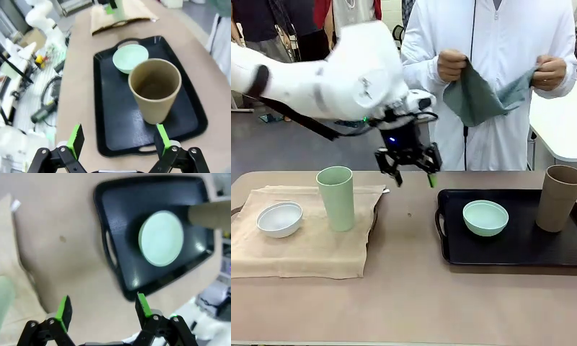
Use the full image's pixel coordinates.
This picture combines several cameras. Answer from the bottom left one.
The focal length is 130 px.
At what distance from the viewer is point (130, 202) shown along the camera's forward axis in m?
0.283

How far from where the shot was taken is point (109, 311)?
33.7 centimetres

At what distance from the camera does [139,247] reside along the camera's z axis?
31.6 centimetres

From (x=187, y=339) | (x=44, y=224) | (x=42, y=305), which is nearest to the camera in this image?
(x=187, y=339)

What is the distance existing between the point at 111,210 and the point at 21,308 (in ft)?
1.055

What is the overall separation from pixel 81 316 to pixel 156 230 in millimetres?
277

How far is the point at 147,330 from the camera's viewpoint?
3.45 inches

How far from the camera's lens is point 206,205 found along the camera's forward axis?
0.267 m

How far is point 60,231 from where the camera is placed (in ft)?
0.832

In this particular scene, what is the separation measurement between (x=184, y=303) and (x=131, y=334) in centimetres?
23.3

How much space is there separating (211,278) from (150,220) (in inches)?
18.02

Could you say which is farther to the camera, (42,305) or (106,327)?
(106,327)

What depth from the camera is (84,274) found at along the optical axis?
292 millimetres

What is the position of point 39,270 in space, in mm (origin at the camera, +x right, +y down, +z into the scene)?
(-166, 20, 256)

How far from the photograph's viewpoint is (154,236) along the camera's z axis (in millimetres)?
260

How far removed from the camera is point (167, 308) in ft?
1.348

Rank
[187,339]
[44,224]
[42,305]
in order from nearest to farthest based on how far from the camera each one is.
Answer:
[187,339] < [44,224] < [42,305]

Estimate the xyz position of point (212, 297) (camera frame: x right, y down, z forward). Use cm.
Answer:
(149.7, 55.2, 154.8)

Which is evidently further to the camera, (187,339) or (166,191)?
(166,191)

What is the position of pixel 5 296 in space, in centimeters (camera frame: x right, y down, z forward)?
(-23.1, 7.4, 20.1)

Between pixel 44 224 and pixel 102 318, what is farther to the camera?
pixel 102 318

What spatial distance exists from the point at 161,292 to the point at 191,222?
0.777 ft

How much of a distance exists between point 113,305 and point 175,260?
223 millimetres
